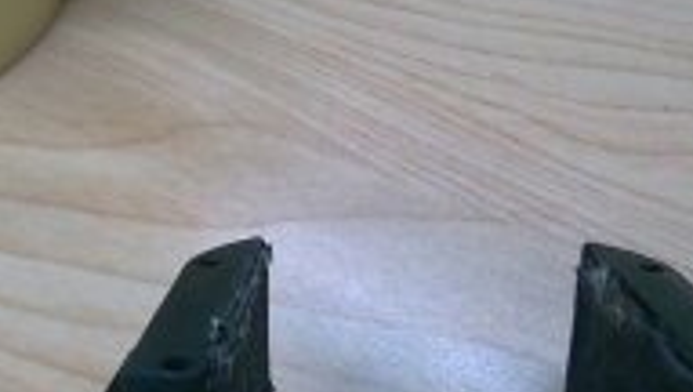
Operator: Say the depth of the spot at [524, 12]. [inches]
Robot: 6.3 in
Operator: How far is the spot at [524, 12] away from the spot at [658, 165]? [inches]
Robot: 1.7 in
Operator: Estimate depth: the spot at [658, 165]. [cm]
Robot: 13.3 cm
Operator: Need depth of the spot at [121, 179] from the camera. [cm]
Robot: 14.7 cm
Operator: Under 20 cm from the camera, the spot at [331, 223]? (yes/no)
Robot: yes
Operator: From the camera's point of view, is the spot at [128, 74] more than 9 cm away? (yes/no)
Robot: yes
